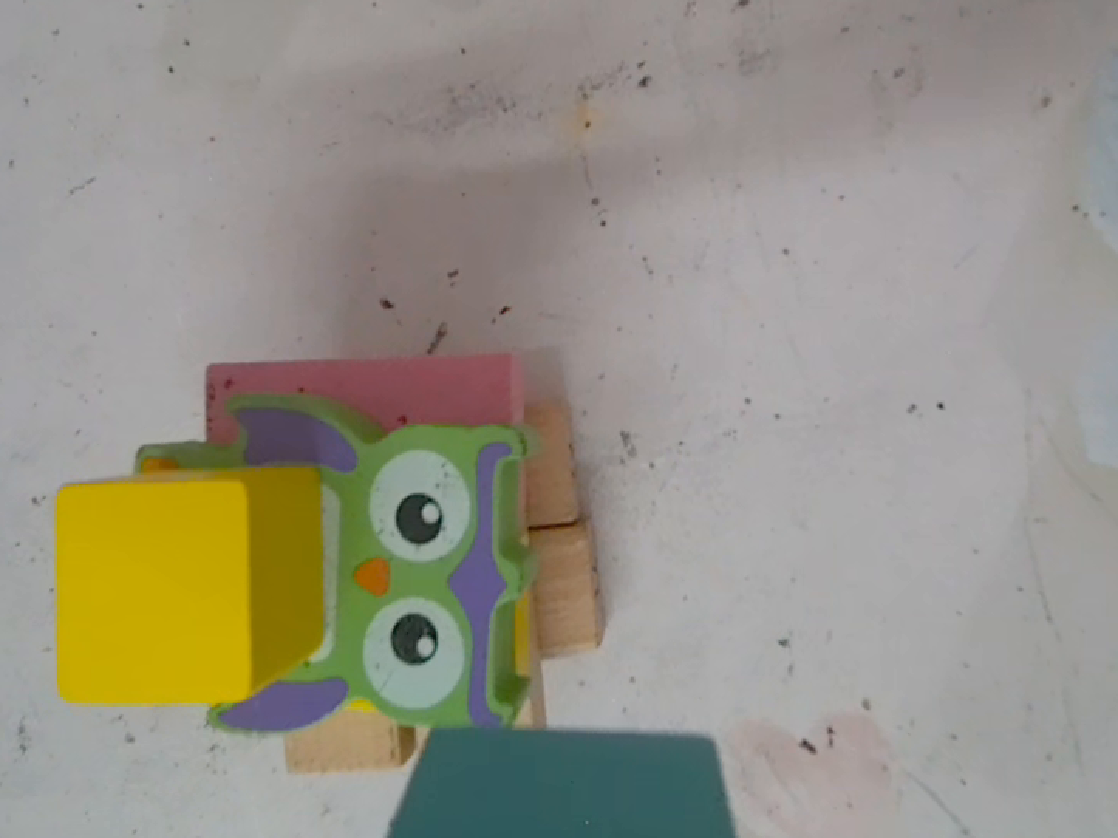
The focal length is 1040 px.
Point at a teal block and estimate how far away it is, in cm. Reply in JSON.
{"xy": [549, 827], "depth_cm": 9.1}
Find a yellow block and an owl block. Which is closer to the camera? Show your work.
Yellow block: at (170, 583), depth ≈ 14.7 cm
Owl block: at (418, 575), depth ≈ 17.3 cm
Comparison: 14.7 < 17.3
Closer: yellow block
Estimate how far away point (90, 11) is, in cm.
25.4
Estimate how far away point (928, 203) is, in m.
0.227
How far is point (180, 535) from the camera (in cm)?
14.7
